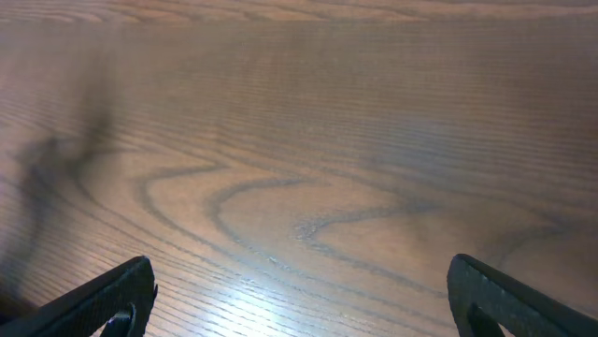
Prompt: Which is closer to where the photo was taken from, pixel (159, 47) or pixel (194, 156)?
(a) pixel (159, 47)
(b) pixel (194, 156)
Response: b

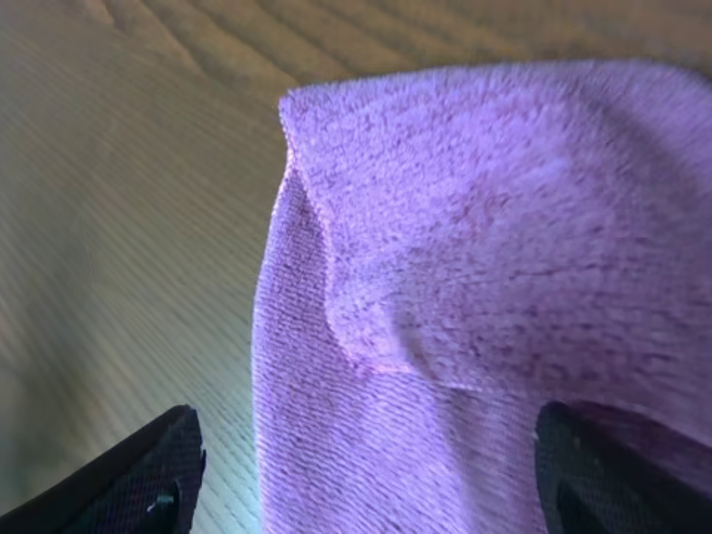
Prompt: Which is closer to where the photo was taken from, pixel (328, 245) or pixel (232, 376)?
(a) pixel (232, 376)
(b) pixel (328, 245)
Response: b

